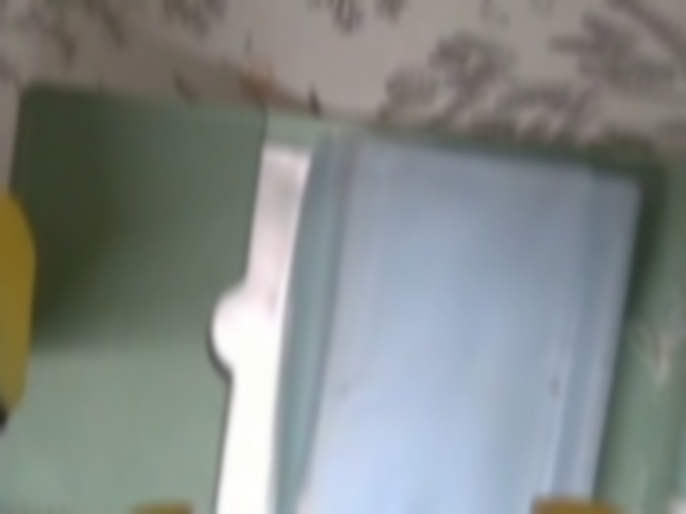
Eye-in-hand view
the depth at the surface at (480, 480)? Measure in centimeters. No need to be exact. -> About 19cm
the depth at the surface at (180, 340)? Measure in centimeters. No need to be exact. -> About 22cm
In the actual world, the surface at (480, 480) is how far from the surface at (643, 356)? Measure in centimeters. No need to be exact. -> About 4cm
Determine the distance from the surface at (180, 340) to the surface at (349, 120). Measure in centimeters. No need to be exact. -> About 7cm
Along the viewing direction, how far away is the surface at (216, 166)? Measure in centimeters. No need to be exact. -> About 21cm
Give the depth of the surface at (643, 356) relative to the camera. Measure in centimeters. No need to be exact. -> About 17cm
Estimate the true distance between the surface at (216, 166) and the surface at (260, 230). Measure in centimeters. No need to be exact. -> About 2cm
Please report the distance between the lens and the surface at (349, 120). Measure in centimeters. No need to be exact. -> About 21cm
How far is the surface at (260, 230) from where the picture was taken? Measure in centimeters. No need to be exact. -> About 22cm
